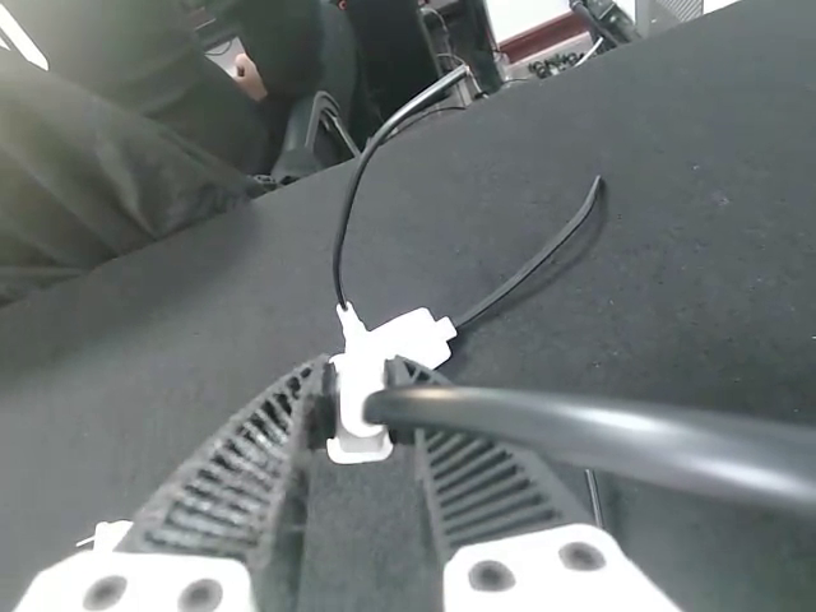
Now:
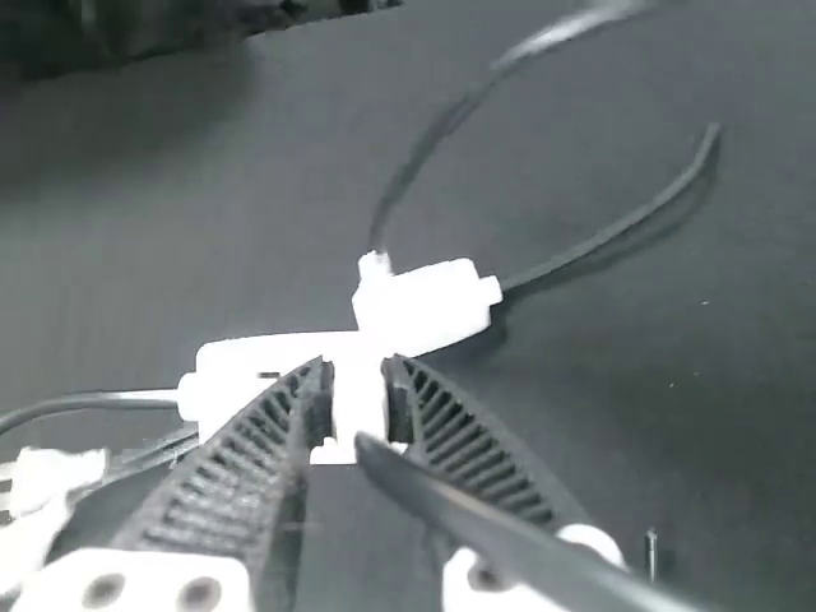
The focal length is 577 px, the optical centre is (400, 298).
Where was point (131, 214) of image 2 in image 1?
[173, 341]
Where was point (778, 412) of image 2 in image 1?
[675, 367]
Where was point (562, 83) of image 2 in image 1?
[482, 179]
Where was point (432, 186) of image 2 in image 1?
[397, 269]
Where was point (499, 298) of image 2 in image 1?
[454, 334]
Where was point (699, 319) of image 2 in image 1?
[605, 315]
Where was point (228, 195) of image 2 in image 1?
[245, 311]
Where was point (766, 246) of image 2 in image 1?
[646, 253]
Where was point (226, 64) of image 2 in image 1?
[237, 222]
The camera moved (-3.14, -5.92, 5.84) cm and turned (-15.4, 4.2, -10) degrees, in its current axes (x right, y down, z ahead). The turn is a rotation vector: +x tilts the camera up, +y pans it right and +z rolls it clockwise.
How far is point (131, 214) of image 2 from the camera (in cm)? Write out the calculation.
In image 1: (173, 341)
Lens distortion: small
With the camera's turn undone = (173, 341) rotated by (15.4, -4.2, 10) degrees = (126, 137)
Disparity in y = 137 - 214 = -77 px
Pixels from centre = 137 - 298 = -161 px
Depth = (focal length · move down - pixels from centre · move ahead) / disparity = (577 · (-5.92) - (-161) · 5.84) / (-77) = (-3415.84 - (-940.24)) / (-77) = -2475.6 / (-77) = 32.2 cm
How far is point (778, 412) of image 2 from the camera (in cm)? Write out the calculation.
In image 1: (675, 367)
Lens distortion: small
With the camera's turn undone = (675, 367) rotated by (15.4, -4.2, 10) degrees = (621, 254)
Disparity in y = 254 - 412 = -158 px
Pixels from centre = 254 - 298 = -44 px
Depth = (focal length · move down - pixels from centre · move ahead) / disparity = (577 · (-5.92) - (-44) · 5.84) / (-158) = (-3415.84 - (-256.96)) / (-158) = -3158.88 / (-158) = 20.0 cm
